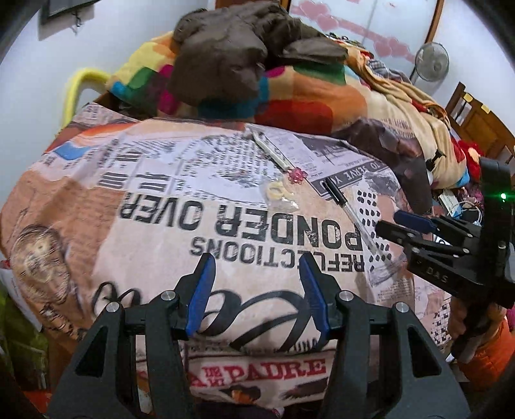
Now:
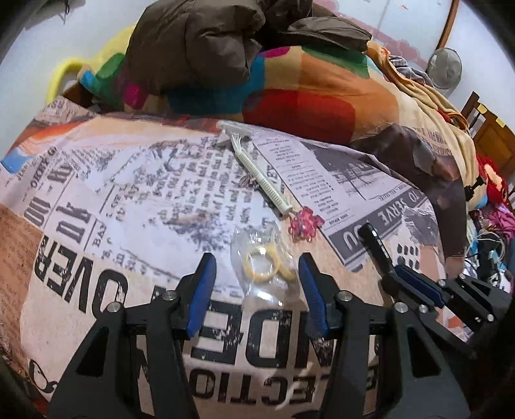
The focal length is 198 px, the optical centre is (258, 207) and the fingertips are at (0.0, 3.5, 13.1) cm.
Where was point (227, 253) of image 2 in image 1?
[257, 188]
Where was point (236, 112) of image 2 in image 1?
[250, 116]
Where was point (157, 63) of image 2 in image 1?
[199, 84]
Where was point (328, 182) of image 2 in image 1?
[310, 156]
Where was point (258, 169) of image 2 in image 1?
[270, 149]
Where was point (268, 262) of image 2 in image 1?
[279, 191]
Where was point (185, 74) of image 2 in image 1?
[218, 93]
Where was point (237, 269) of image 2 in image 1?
[263, 195]
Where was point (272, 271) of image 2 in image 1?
[282, 195]
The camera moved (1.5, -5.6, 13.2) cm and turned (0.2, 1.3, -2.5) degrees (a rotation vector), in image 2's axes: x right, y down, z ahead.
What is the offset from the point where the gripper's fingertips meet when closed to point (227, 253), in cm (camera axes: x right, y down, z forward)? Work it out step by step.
Match in image 1: (257, 188)
Lens distortion: small
With the camera's turn undone = (257, 188) rotated by (-0.2, -1.3, 2.5) degrees = (253, 189)
Disparity in y = 189 − 253 = -64 px
Pixels from centre = 189 − 207 = -18 px
Depth = (focal length × move down − pixels from centre × move ahead) ÷ disparity = (198 × (-5.6) − (-18) × 13.2) ÷ (-64) = (-1108.8 − (-237.6)) ÷ (-64) = -871.2 ÷ (-64) = 13.6 cm
Right of the camera = (x − centre x) × depth ÷ focal length = (227 − 258) × 13.6 ÷ 198 = -2.1 cm
Down from the camera = (y − centre y) × depth ÷ focal length = (253 − 207) × 13.6 ÷ 198 = 3.2 cm
Offset = (right, down, depth) − fingertips = (-2.1, 3.2, 13.6) − (0.0, 3.5, 13.1) = (-2.1, -0.3, 0.5) cm
Between the fingers? maybe
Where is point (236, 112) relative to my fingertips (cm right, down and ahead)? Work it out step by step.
Match in image 1: (250, 116)
Lens distortion: too large to triangulate
Estimated depth ≈ 28.3 cm
Right of the camera ≈ -3.4 cm
Down from the camera ≈ -14.9 cm
Offset = (right, down, depth) − fingertips = (-3.4, -14.9, 28.3) − (0.0, 3.5, 13.1) = (-3.4, -18.4, 15.2) cm
Between the fingers? no
